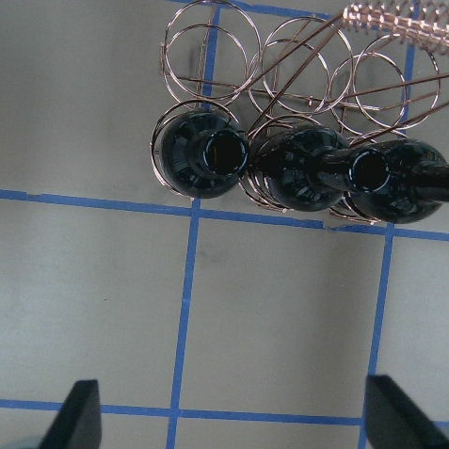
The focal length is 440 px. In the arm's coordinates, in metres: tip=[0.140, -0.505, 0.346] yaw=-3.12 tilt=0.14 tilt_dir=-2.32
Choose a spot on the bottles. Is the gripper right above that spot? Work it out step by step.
Bottles: pixel (298, 169)
Where the gripper would land: (179, 273)
Gap right in the picture: about 0.084 m
Gap up in the picture: about 0.096 m
Picture right, in the arm's axes = (cos(yaw), sin(yaw)) = (cos(-3.12), sin(-3.12)) = (-1.000, -0.022)
Picture up, in the arm's axes = (-sin(yaw), cos(yaw)) = (0.022, -1.000)
Move = gap right * picture right + gap up * picture up = 0.084 * (-1.000, -0.022) + 0.096 * (0.022, -1.000) = (-0.082, -0.098) m
Target = tip + move = (0.140, -0.505) + (-0.082, -0.098) = (0.058, -0.603) m
Distance to move = sqrt((-0.082)^2 + (-0.098)^2) = 0.128 m
Lined up (within 0.02 m)? 0.128 >= 0.02, so no
